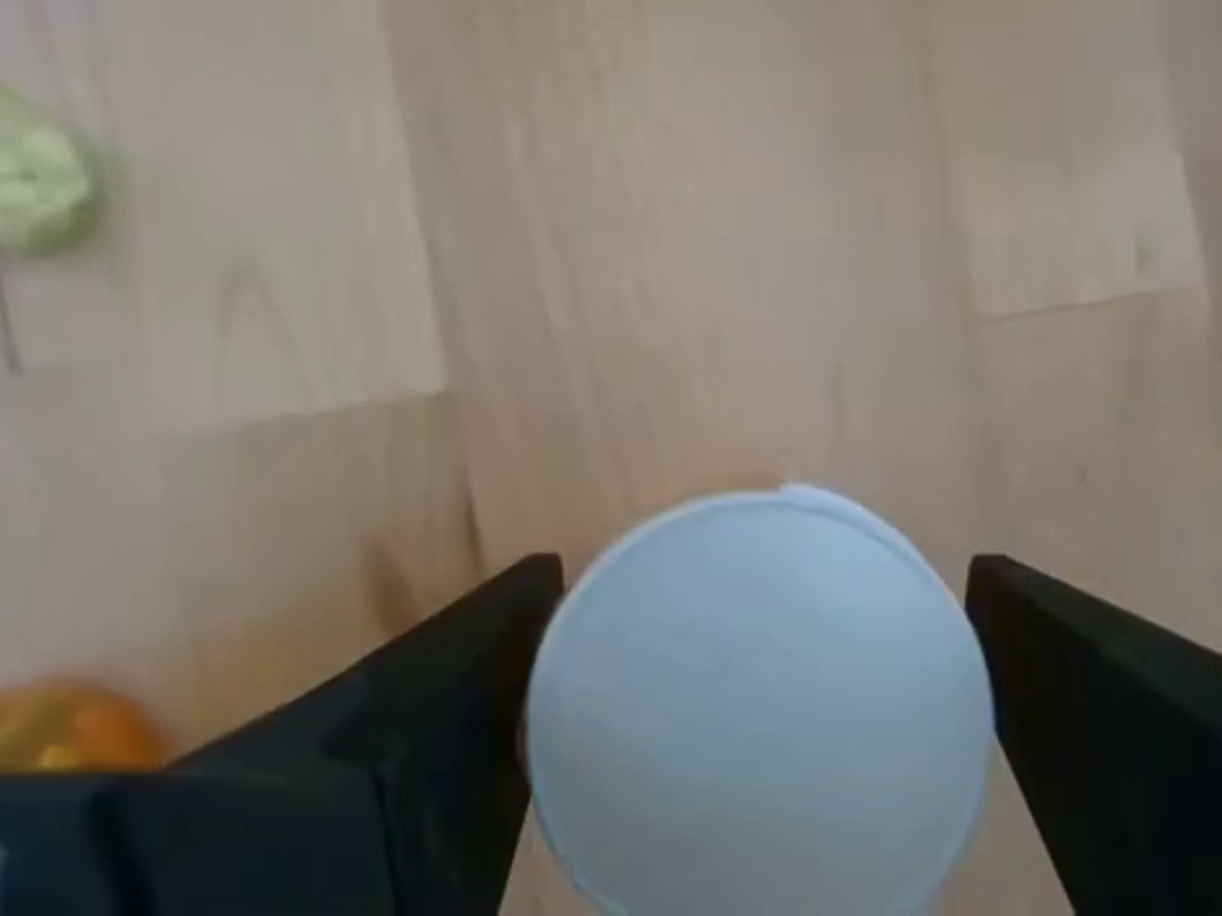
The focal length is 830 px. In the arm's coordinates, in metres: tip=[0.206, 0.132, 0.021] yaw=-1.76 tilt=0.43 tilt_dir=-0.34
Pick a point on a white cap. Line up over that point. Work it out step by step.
White cap: at (762, 711)
Spot straight below the gripper: (774, 588)
Gap right in the picture ≈ -0.006 m
Gap up in the picture ≈ -0.008 m
Picture right, in the arm's axes = (cos(yaw), sin(yaw)) = (cos(-1.76), sin(-1.76)) = (-0.188, -0.982)
Picture up, in the arm's axes = (-sin(yaw), cos(yaw)) = (0.982, -0.188)
Move = gap right × picture right + gap up × picture up = -0.006 × (-0.188, -0.982) + (-0.008) × (0.982, -0.188) = (-0.007, 0.007) m
Goal = tip + move = (0.206, 0.132) + (-0.007, 0.007) = (0.199, 0.139) m
Distance to move = √((-0.007)² + 0.007²) = 0.010 m
Lined up already (within 0.02 m)? 0.010 < 0.02, so yes
